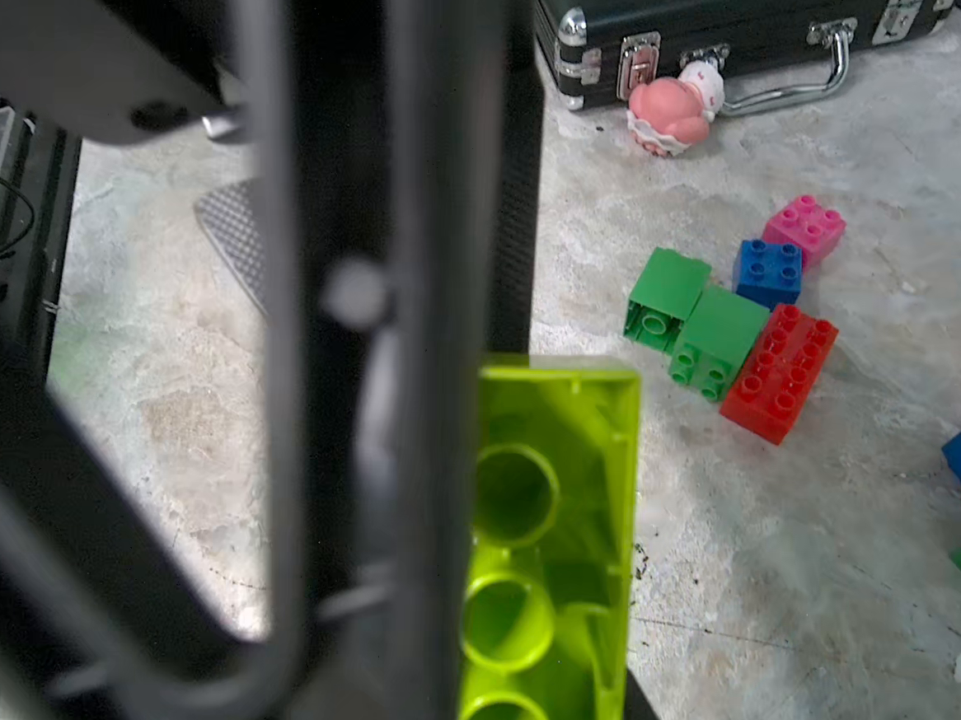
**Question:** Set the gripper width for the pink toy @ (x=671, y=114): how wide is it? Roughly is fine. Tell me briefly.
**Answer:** About 47 millimetres, judging by the image.

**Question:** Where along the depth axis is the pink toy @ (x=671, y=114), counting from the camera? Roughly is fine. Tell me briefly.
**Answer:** Roughly 368 millimetres.

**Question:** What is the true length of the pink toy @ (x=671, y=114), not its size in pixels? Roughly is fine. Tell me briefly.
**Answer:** around 67 millimetres

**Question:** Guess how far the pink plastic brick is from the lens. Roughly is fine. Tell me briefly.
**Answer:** Depth: 324 millimetres.

